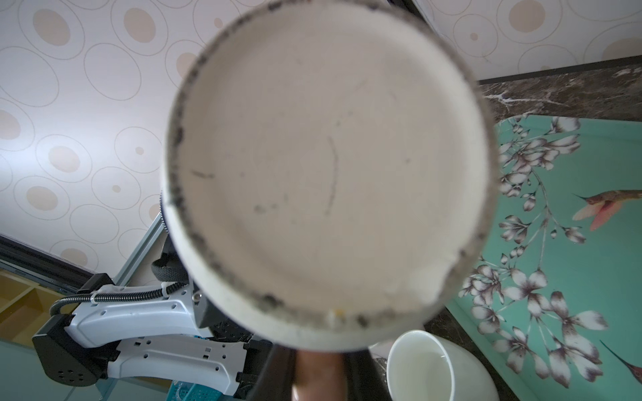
In camera coordinates, the spot at pixel (516, 193) has a depth of 34.2 cm.
Looking through the camera, the spot at pixel (438, 333) is about 32.6 cm away.
From the lens, the spot at pixel (153, 141) is about 53.9 cm away.
Seen from the camera, the spot at pixel (146, 179) lies further off than the spot at pixel (572, 358) by about 34.2 cm.
In this photo, of the spot at pixel (533, 197) and the spot at pixel (149, 255), the more distant one is the spot at pixel (149, 255).
